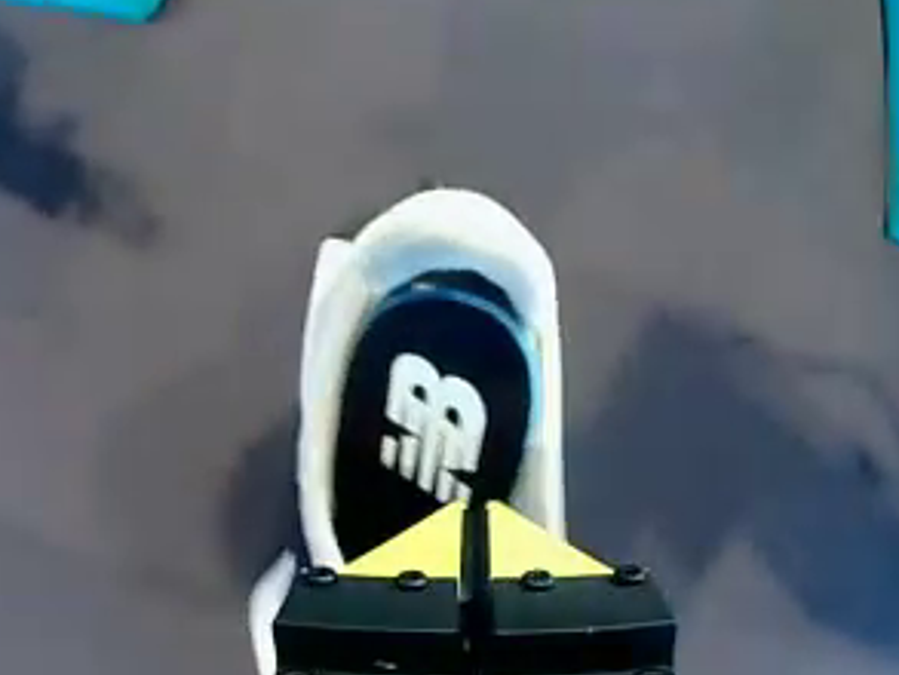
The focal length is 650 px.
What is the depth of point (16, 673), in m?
0.210
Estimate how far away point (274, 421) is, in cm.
25.3
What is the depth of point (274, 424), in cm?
25.3
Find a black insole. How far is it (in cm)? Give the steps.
Location: (440, 372)
Opposite edges: (341, 411), (528, 423)
Span in the image = sqrt((528 - 341)^2 + (423 - 411)^2) = 187 px
Real span: about 5.5 cm
Distance = focal length * real span / span in the image = 650 * 5.5 / 187 = 19.1 cm
